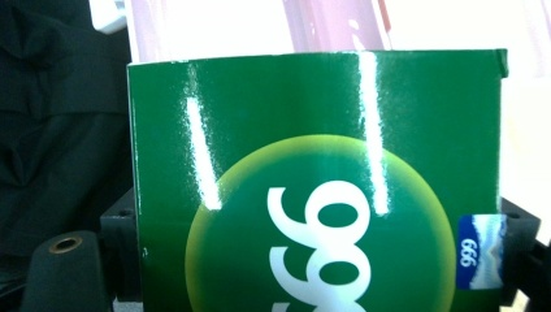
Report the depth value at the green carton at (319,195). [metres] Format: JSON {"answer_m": 0.06}
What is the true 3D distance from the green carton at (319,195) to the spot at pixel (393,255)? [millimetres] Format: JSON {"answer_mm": 22}
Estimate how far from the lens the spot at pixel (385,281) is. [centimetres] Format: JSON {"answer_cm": 7}
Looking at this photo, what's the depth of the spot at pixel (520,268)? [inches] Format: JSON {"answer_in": 3}
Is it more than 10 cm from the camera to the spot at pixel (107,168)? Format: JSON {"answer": true}
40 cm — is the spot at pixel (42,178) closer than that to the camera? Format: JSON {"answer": true}
